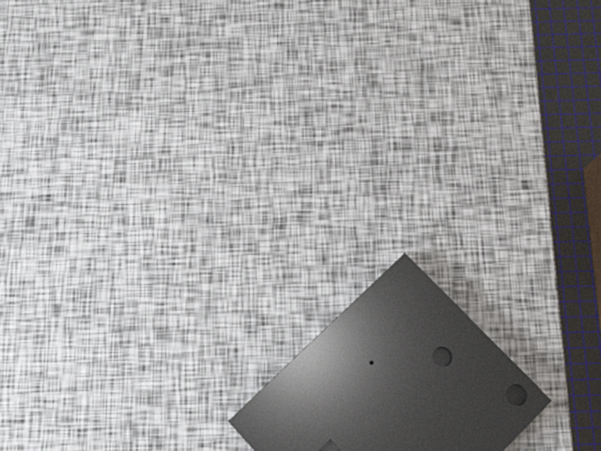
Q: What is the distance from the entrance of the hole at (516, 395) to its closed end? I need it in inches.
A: 0.4 in
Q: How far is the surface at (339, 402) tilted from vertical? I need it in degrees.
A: 90°
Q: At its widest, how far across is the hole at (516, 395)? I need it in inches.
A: 0.7 in
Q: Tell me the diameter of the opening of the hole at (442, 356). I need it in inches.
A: 0.7 in
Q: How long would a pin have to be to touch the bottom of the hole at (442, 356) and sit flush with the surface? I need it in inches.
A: 0.5 in
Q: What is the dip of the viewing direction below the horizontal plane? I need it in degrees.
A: 77°
